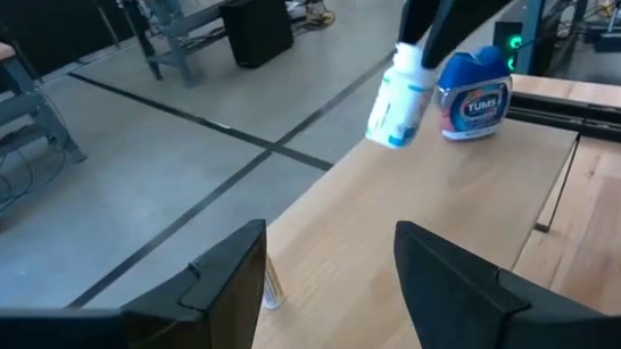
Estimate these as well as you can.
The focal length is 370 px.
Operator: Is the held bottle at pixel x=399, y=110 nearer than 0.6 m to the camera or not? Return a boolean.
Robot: true
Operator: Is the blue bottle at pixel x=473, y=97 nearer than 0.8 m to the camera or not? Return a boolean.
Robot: true
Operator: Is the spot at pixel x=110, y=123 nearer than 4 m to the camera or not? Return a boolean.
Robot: true
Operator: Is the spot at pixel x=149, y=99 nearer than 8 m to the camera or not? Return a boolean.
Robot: true
